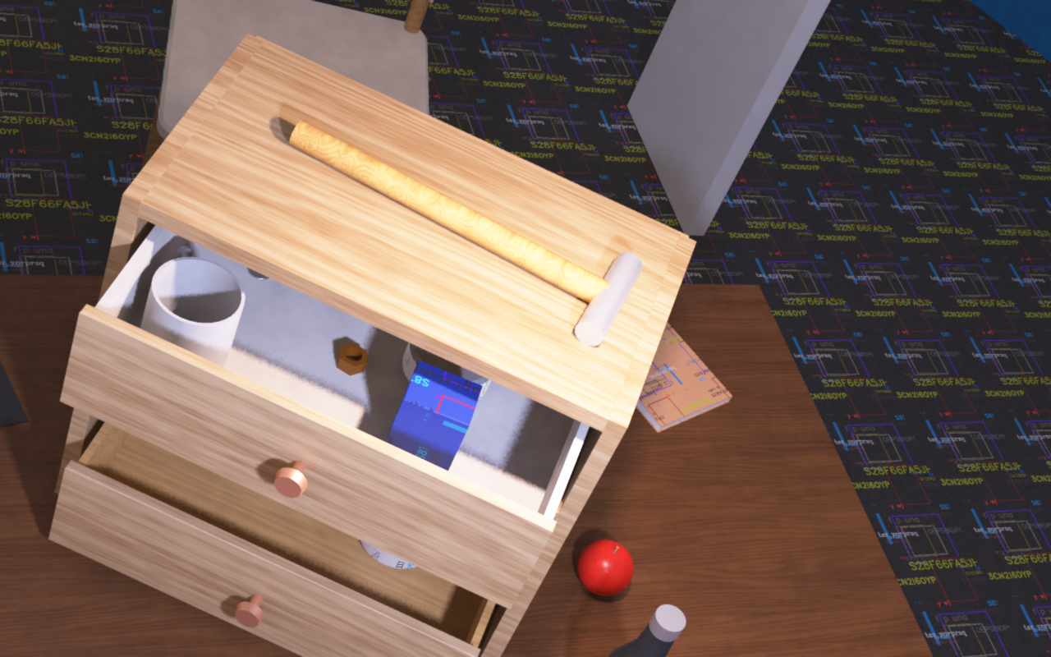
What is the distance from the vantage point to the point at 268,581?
1771 millimetres

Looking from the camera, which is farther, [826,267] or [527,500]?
[826,267]

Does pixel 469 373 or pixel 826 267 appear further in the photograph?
pixel 826 267

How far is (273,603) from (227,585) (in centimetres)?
4.8

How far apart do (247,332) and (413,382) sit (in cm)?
18.6

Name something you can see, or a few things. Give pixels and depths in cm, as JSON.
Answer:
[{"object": "hammer", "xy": [484, 232], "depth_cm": 168.3}, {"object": "mug", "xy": [197, 302], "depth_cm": 168.9}]

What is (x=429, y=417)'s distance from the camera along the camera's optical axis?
162.5 centimetres

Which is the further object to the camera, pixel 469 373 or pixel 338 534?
pixel 338 534

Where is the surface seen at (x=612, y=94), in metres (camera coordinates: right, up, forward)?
(0.192, 0.513, 4.100)

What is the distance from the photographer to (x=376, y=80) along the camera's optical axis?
313.3cm

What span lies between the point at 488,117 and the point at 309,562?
2.119m

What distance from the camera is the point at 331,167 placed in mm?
1708

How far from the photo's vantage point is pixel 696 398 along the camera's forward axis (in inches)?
89.04

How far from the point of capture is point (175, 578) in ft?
5.937

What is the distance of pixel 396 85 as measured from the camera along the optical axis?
3.140m

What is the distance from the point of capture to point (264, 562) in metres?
1.753

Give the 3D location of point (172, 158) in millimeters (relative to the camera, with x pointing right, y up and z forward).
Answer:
(-311, 150, 1650)

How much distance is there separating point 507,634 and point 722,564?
0.374m
